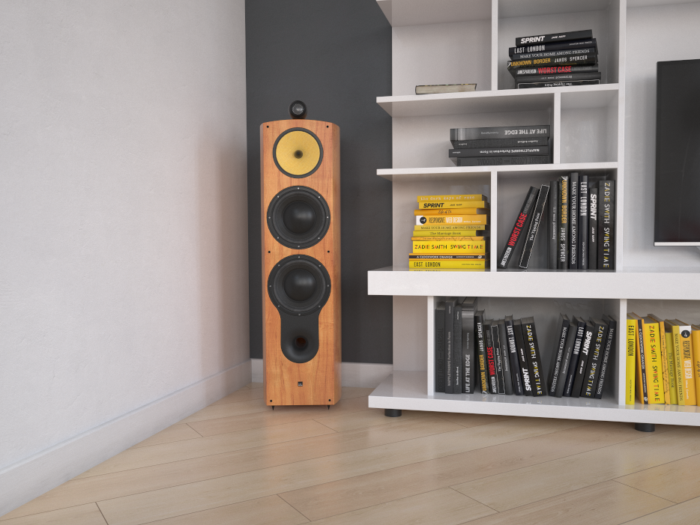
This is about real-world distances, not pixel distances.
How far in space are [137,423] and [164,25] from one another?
1.26 meters

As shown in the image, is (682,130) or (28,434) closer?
(28,434)

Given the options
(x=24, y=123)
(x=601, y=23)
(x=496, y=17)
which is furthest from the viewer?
(x=601, y=23)

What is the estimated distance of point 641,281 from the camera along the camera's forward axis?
6.56 feet

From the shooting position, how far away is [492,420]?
2.20 metres

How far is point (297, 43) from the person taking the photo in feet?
8.96

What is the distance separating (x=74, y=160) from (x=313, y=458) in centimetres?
102

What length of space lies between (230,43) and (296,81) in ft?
0.97

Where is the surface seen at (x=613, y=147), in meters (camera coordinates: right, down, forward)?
(0.89, -0.39, 2.24)

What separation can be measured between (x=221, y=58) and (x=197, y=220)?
2.17ft

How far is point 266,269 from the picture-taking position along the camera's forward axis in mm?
2302

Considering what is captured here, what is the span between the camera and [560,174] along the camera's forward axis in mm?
2344

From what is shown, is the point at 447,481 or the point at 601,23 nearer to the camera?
the point at 447,481

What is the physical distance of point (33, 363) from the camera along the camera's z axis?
158cm

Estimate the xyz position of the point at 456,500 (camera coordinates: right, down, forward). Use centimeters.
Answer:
(25, 55, 153)

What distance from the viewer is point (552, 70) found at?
223 centimetres

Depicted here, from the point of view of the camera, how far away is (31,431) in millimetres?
1574

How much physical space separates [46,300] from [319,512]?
2.72 ft

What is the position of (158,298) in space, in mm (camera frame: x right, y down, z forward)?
(-610, 115, 2124)

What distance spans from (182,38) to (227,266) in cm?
86

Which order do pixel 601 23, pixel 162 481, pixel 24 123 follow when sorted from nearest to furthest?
pixel 24 123
pixel 162 481
pixel 601 23

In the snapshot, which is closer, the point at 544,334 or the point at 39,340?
the point at 39,340

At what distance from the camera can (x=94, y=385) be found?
1.81 metres
